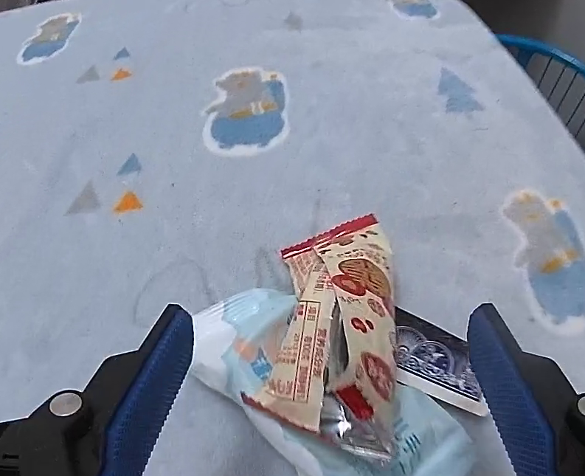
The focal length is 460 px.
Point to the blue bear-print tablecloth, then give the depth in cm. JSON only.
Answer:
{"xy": [33, 221], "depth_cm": 22.4}

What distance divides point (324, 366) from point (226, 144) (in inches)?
6.48

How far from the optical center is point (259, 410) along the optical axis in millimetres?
136

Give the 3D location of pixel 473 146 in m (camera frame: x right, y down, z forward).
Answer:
(0.112, -0.056, 0.263)

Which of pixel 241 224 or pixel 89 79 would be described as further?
pixel 89 79

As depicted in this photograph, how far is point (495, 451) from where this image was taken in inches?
6.21

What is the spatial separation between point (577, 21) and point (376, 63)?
23.26 inches

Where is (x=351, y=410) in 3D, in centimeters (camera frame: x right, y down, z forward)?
(1.7, 5.3, 13.2)

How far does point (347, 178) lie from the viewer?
24.6 centimetres

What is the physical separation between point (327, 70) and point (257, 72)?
0.167 feet

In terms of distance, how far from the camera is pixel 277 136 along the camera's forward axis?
0.866 ft

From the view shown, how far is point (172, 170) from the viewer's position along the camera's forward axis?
24.7cm

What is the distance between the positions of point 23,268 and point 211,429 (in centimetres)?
12.9

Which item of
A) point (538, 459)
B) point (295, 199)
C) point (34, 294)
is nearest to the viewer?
point (538, 459)

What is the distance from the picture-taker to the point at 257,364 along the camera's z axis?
5.88 inches

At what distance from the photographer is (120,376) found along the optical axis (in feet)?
0.28

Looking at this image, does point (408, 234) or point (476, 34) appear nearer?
point (408, 234)

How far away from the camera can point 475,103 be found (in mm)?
291
